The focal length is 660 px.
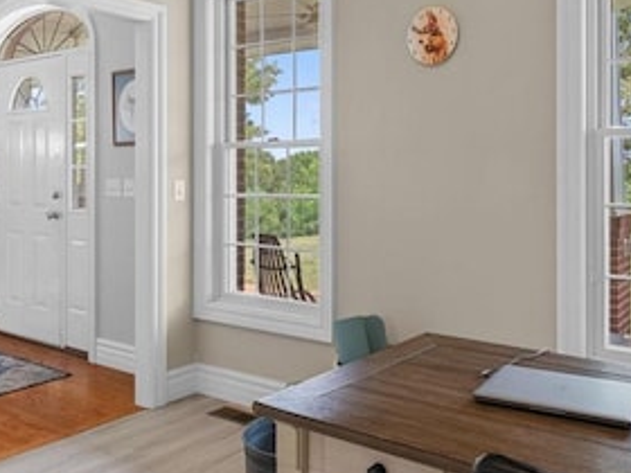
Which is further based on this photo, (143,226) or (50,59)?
(50,59)

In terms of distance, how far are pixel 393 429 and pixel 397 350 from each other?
1.74 feet

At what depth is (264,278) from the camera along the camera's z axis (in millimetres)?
3749

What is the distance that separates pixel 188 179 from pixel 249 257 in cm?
57

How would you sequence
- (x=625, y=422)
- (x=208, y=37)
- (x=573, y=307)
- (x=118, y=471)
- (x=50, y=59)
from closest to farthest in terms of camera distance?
(x=625, y=422) < (x=573, y=307) < (x=118, y=471) < (x=208, y=37) < (x=50, y=59)

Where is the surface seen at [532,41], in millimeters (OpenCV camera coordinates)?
(873, -781, 2460)

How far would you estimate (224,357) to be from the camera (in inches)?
152

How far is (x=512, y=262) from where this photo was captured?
103 inches

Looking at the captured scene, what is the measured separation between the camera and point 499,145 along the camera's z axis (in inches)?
103

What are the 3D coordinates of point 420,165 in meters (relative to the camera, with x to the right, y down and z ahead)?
(0.48, -0.32, 2.88)

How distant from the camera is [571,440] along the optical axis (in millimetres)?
1152

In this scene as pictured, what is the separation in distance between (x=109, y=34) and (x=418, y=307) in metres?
2.86

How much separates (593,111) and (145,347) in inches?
105

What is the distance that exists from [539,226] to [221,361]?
207 centimetres

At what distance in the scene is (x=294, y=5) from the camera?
11.4 ft

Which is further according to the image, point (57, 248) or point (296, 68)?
point (57, 248)

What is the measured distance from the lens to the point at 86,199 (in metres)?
4.72

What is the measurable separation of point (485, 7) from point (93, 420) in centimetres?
283

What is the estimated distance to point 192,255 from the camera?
3.93m

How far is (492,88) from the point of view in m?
2.60

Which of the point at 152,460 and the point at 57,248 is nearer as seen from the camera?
the point at 152,460

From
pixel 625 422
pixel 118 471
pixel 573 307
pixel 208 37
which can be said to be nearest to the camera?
pixel 625 422

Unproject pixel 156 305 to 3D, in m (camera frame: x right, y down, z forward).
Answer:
(-0.82, 0.35, 3.81)
